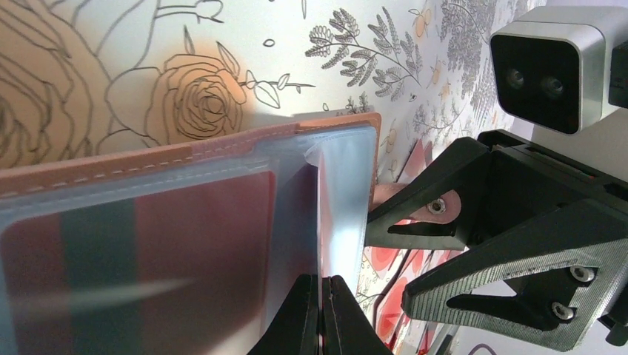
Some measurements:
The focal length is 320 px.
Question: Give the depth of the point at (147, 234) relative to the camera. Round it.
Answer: 8cm

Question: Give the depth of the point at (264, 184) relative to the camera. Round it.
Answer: 10cm

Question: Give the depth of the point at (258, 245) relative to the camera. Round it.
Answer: 11cm

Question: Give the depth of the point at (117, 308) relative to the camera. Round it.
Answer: 8cm

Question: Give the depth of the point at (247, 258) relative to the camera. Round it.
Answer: 10cm

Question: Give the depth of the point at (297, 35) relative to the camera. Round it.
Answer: 10cm

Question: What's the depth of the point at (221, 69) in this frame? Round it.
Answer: 8cm

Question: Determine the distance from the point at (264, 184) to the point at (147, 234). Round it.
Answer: 4cm

